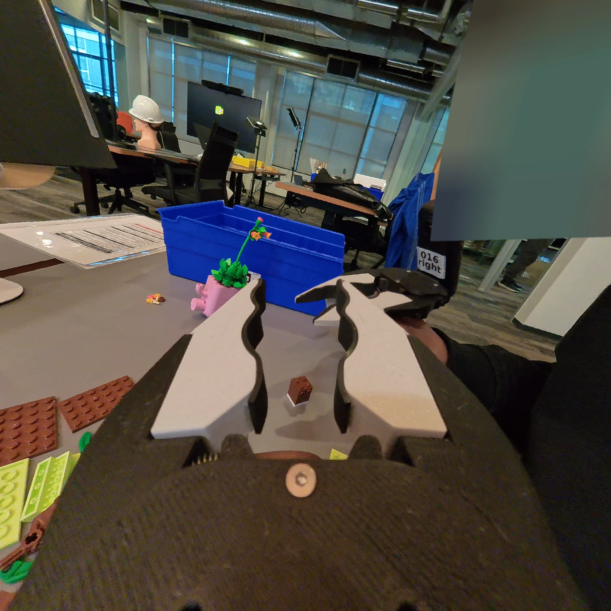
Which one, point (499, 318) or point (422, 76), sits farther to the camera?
point (422, 76)

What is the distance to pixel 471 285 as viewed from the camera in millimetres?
3696

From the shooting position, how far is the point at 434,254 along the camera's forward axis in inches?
10.96

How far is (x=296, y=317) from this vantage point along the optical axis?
1.325ft

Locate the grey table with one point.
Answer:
(82, 333)

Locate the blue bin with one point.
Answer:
(251, 241)

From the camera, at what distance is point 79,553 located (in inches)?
1.73

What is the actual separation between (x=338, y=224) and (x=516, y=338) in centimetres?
195.6

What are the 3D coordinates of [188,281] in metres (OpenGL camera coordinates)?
(-0.192, 0.040, -0.422)

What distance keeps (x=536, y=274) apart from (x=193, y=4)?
7106 mm

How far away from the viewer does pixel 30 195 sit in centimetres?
257.1

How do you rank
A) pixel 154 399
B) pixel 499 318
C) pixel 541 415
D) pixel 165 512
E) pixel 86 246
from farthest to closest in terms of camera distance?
pixel 499 318, pixel 86 246, pixel 541 415, pixel 154 399, pixel 165 512

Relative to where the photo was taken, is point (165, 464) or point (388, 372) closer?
point (165, 464)

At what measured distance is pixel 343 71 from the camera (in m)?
4.861

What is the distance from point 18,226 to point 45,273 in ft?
0.648

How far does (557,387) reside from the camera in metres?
0.246

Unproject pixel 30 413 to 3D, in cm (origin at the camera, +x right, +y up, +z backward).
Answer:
(-19.7, -7.8, -18.4)

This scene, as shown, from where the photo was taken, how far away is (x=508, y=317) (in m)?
2.818

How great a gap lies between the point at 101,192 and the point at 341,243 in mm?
3575
